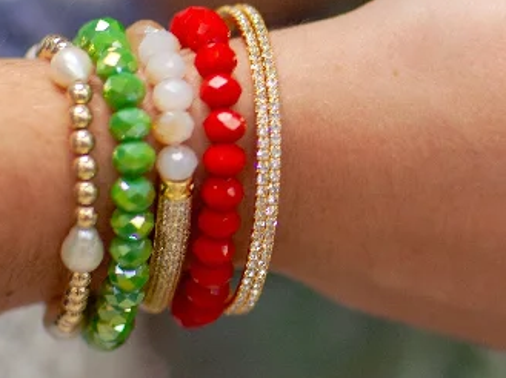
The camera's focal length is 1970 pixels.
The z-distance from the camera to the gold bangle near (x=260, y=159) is 40 cm.
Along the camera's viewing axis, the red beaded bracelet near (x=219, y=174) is 39 cm out.
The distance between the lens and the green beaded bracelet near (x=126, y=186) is 38 cm.
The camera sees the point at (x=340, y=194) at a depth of 41 cm.
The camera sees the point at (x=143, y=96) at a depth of 39 cm.
